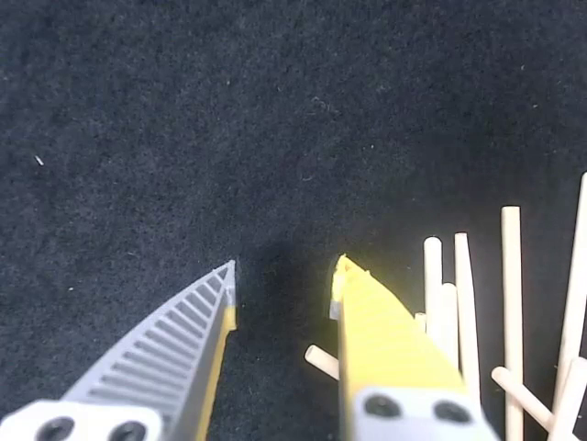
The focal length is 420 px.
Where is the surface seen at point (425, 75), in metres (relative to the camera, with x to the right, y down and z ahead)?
(0.049, -0.048, 0.144)

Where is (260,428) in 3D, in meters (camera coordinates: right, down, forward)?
(-0.008, 0.075, 0.148)

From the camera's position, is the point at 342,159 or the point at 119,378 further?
the point at 342,159

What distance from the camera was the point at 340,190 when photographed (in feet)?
0.47

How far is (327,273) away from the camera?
146 millimetres

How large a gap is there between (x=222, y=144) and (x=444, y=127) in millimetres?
77

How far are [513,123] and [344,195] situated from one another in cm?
6.4

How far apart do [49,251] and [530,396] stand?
17.4 centimetres

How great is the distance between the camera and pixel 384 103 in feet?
0.47

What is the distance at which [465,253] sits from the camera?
146 millimetres

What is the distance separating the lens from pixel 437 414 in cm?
7.6

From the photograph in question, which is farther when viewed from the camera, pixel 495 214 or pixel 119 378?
pixel 495 214

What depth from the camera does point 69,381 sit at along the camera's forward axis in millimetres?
143

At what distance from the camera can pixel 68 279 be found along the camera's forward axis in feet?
0.46

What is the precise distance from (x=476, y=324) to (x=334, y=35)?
0.11 m

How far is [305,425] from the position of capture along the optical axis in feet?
0.49

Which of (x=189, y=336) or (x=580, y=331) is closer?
(x=189, y=336)

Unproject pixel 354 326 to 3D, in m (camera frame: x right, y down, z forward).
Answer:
(0.017, 0.027, 0.101)

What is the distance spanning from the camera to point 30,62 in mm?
136

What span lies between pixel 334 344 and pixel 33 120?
126 mm

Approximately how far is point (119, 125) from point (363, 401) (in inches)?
4.43
